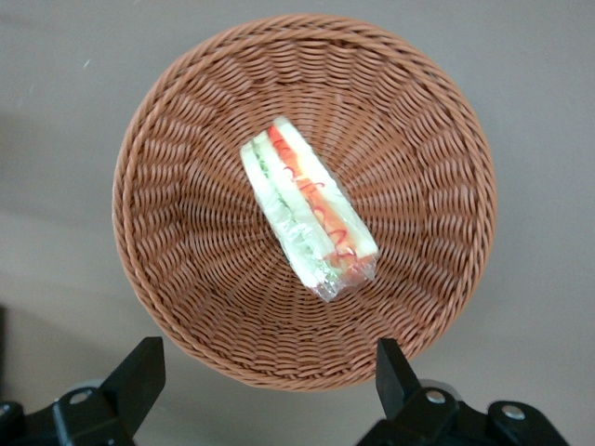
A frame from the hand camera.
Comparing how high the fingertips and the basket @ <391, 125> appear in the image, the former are lower.
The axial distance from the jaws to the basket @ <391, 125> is 15.8cm.
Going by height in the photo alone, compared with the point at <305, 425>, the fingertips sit higher.
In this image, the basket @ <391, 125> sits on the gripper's right.
